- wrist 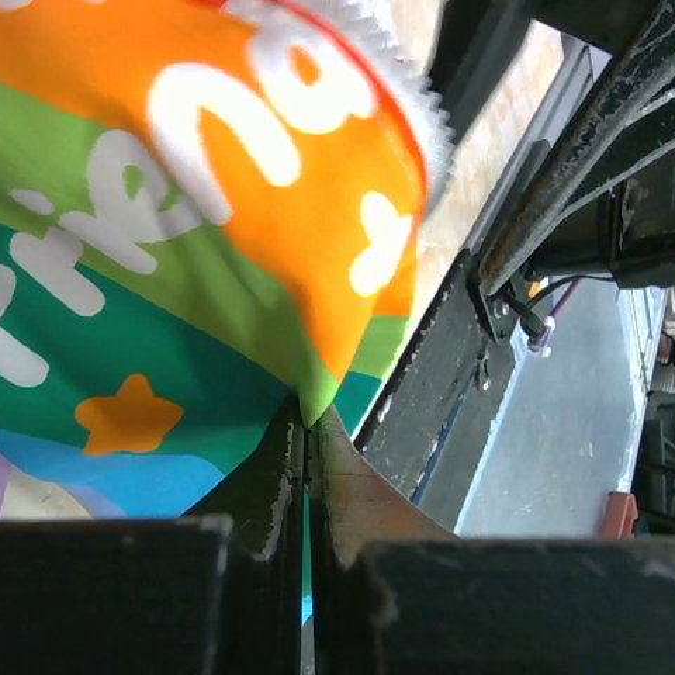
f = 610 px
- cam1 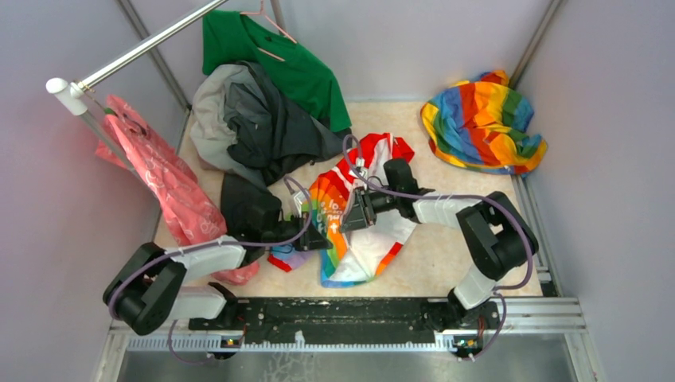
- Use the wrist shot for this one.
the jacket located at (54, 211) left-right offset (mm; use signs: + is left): 42
